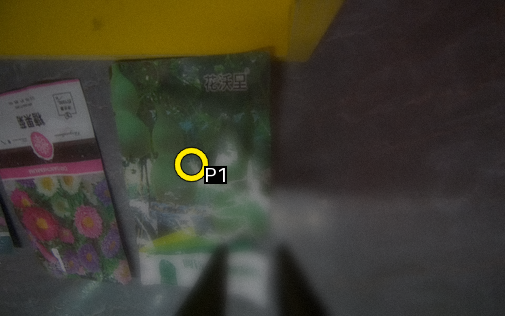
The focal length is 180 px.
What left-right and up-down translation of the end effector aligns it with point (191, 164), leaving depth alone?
left 44 mm, then up 23 mm
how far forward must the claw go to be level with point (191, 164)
about 52 mm
